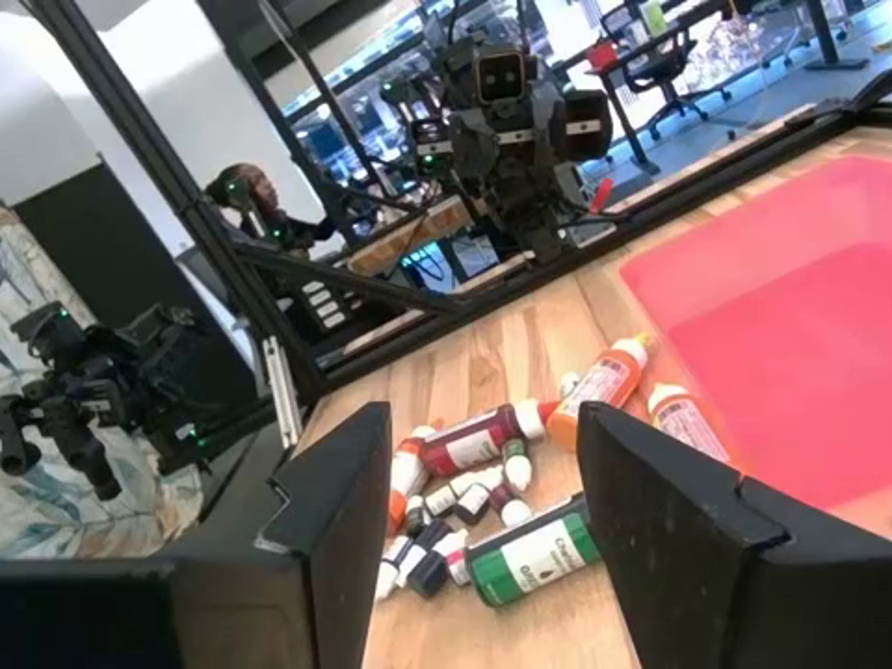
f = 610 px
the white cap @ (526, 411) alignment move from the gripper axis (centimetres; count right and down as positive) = +5, +16
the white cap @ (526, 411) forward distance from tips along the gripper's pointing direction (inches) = 12
